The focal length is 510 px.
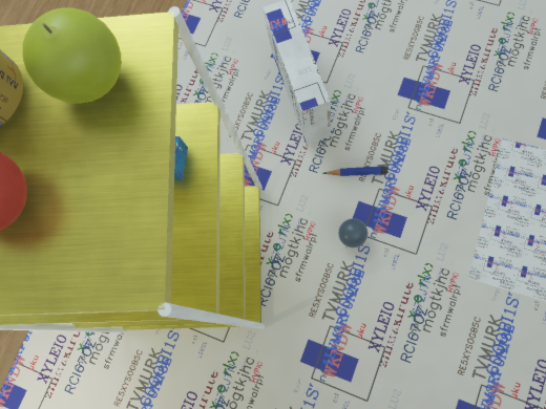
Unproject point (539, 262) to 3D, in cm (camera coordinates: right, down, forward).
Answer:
(50.4, 11.0, 94.8)

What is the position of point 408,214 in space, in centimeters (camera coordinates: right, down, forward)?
(27.0, 2.0, 100.0)

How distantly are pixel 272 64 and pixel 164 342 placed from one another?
62.9cm

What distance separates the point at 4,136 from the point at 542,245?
91.1 centimetres

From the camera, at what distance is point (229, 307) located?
789 millimetres

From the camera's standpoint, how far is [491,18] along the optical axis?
3.570 ft

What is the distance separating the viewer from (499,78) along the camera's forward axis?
1.05 meters

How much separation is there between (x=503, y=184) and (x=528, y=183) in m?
0.05

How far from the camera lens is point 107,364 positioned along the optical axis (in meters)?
0.99

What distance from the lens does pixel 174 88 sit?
0.48 meters

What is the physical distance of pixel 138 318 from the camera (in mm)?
608

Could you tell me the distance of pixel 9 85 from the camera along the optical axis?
458mm

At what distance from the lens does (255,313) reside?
97.0 centimetres

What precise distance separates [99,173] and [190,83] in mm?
719

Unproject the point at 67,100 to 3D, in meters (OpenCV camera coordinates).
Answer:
(-0.175, -0.089, 0.438)

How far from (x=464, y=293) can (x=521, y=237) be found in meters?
0.16

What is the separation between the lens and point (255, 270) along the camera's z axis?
99.1 cm
